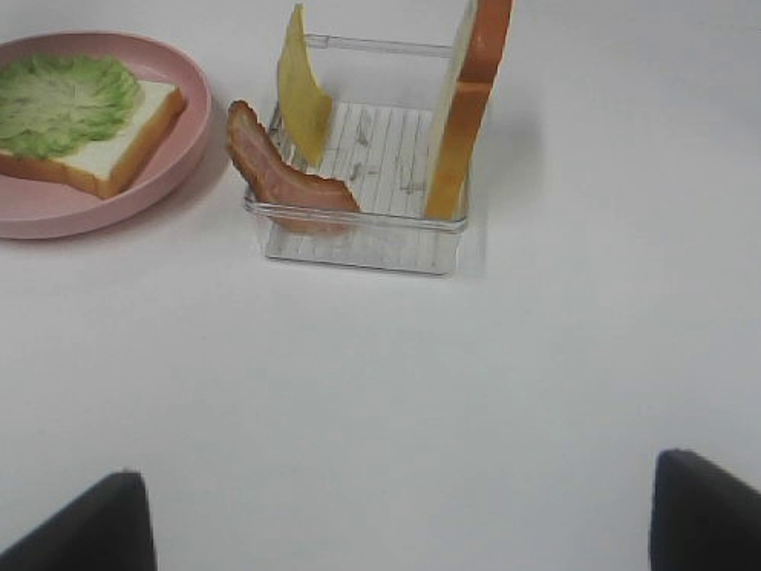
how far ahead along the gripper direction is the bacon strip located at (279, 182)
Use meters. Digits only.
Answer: 0.369
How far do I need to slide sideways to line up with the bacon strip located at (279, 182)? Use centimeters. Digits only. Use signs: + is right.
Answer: -6.1
